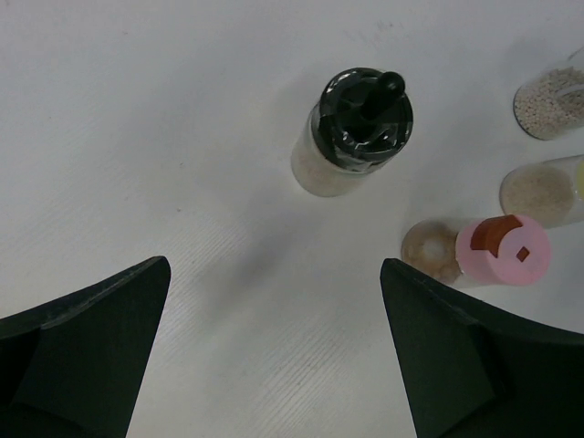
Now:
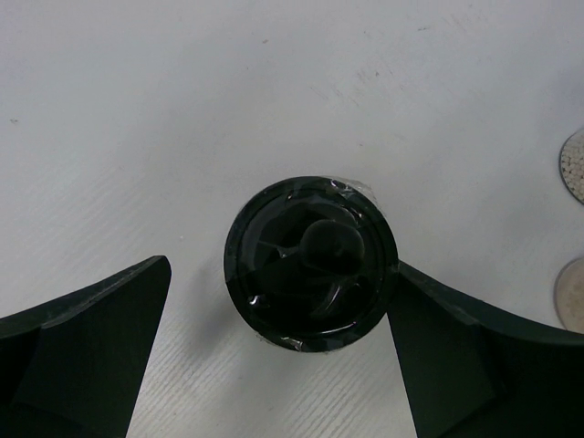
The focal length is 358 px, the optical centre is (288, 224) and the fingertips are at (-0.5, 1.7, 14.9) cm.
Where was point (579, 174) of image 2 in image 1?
[525, 109]
